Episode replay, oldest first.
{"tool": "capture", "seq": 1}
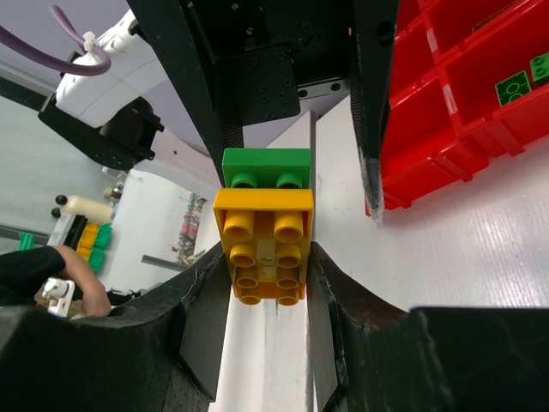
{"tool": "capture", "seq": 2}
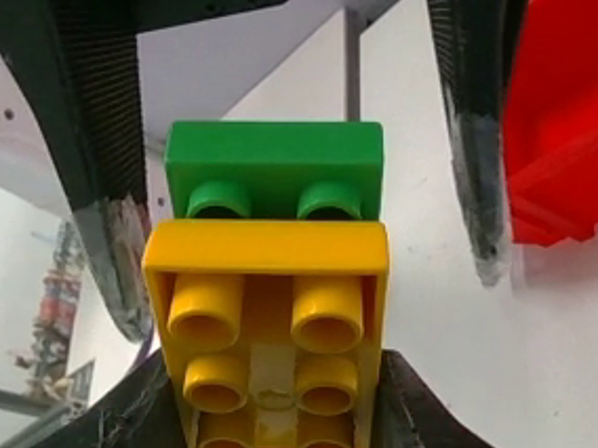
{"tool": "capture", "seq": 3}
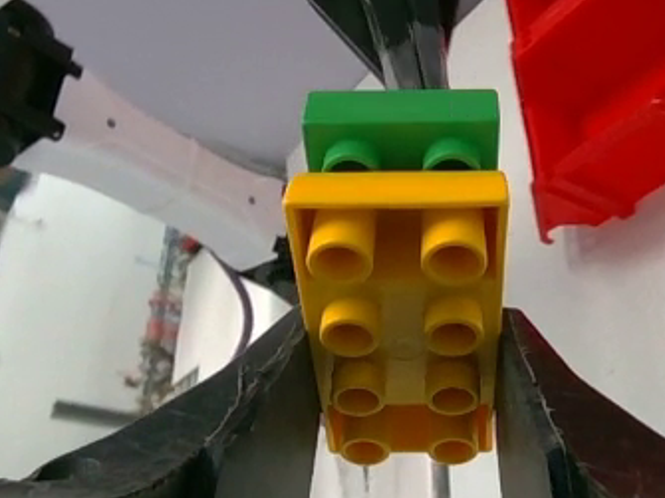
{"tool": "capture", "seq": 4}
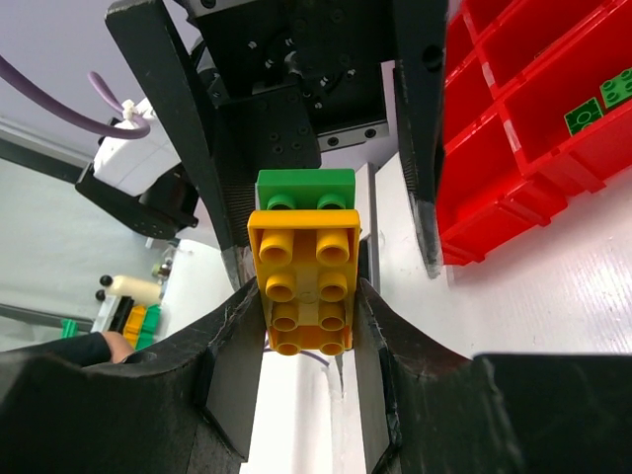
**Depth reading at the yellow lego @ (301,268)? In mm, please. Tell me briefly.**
About 119 millimetres.

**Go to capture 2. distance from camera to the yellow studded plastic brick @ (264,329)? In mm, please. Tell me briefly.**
117 millimetres or so.

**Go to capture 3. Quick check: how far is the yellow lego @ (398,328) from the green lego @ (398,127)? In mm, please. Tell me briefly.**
Roughly 32 millimetres.

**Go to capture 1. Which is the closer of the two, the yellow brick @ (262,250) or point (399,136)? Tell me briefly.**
The yellow brick @ (262,250), it seems.

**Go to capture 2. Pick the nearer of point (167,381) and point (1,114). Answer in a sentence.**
Pretty sure it's point (167,381).

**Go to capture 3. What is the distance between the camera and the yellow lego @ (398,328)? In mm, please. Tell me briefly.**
Somewhere near 124 millimetres.

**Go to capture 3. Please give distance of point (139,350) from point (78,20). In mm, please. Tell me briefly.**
Roughly 1832 millimetres.

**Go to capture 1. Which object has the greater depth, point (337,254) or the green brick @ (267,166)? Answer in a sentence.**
Point (337,254) is farther.

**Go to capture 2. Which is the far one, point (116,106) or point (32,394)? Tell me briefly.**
Probably point (32,394).

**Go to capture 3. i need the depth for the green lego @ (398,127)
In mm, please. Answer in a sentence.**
It's roughly 116 millimetres from the lens.

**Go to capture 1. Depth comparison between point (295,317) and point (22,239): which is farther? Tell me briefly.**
Probably point (22,239).

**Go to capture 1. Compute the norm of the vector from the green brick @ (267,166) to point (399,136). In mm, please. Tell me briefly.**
439 millimetres

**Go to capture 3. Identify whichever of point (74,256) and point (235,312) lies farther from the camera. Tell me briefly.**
Point (74,256).

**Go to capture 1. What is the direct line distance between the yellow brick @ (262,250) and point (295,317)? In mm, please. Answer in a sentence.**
It's about 505 millimetres.

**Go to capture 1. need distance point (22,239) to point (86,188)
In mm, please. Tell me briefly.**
Looks like 540 millimetres.

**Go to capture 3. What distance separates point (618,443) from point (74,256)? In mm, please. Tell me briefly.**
~2717 millimetres

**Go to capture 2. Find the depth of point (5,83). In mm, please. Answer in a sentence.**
I'd say 473 millimetres.

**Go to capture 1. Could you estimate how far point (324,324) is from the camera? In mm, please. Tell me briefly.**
75 millimetres from the camera.

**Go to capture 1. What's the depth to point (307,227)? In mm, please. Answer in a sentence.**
I'd estimate 112 millimetres.

